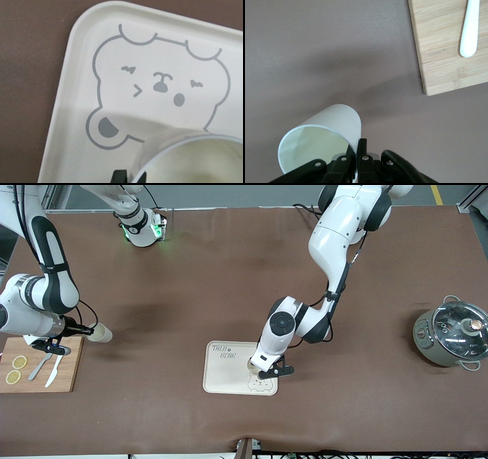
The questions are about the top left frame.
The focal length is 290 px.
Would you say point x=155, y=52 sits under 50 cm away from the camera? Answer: Yes.
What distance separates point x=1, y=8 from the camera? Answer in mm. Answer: Around 213 mm.
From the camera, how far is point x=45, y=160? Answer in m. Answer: Around 0.204 m.
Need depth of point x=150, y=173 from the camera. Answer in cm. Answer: Around 20.1 cm.
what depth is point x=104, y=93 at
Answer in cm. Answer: Around 21.1 cm.
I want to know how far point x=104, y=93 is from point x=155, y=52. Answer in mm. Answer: Around 48 mm.
